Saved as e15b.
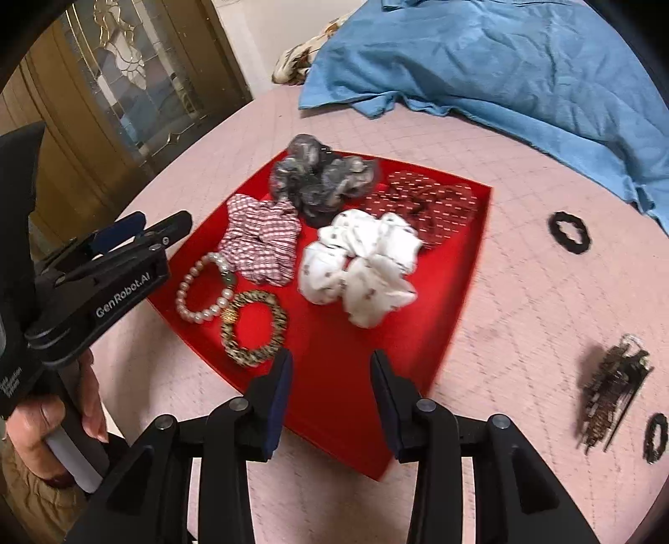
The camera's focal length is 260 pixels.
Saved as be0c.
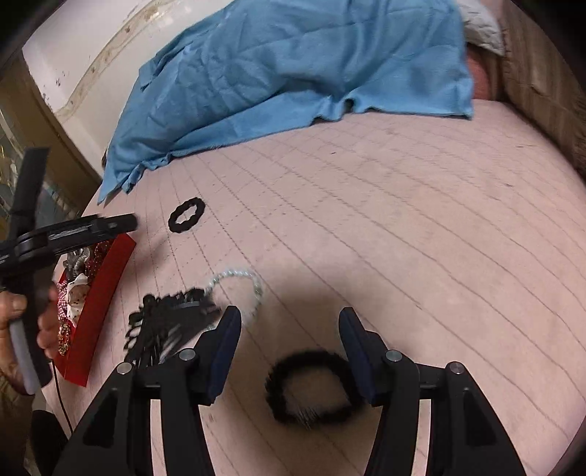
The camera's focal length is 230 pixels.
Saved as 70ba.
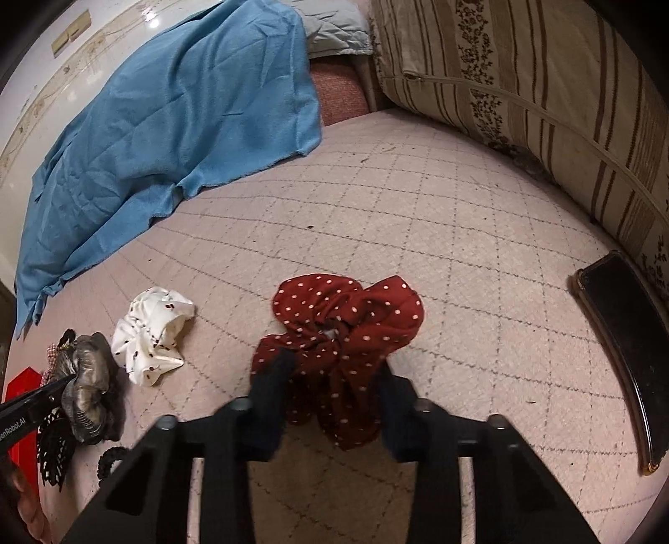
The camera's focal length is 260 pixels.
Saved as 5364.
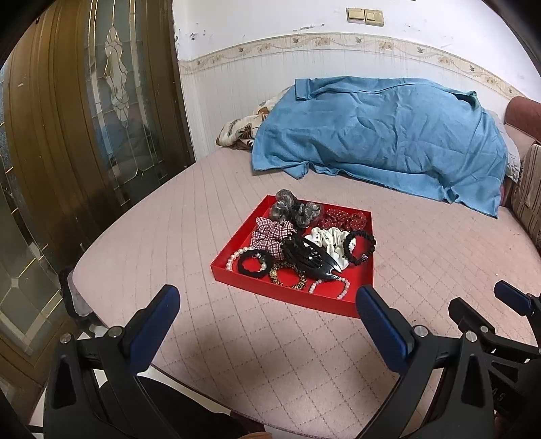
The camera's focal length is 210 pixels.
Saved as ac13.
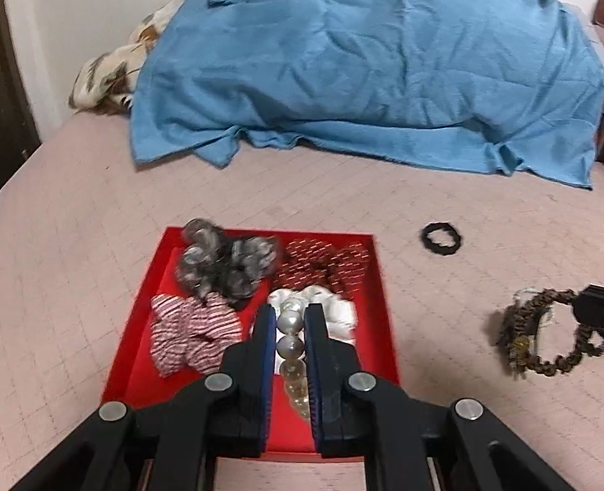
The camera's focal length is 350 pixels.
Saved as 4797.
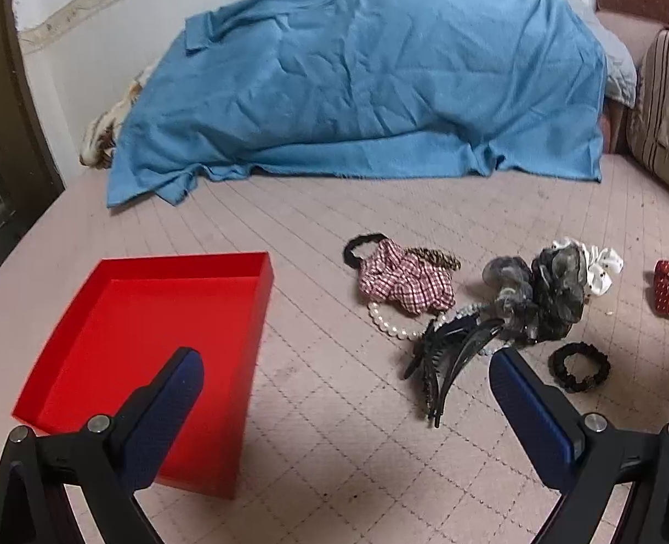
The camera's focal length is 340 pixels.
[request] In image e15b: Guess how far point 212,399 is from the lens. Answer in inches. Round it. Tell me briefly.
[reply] The camera is 6 inches from point 212,399.
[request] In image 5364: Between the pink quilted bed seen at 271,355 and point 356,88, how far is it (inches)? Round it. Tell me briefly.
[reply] They're about 37 inches apart.
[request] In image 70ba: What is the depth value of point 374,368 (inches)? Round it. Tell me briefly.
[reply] I'd say 4 inches.
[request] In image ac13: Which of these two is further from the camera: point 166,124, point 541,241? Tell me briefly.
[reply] My answer is point 166,124.
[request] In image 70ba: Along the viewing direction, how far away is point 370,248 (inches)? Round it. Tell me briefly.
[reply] I'd estimate 7 inches.
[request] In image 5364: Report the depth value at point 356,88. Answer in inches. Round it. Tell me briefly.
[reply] It's roughly 27 inches from the lens.
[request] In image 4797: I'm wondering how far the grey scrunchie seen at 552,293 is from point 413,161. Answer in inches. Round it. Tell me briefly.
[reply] About 13 inches apart.
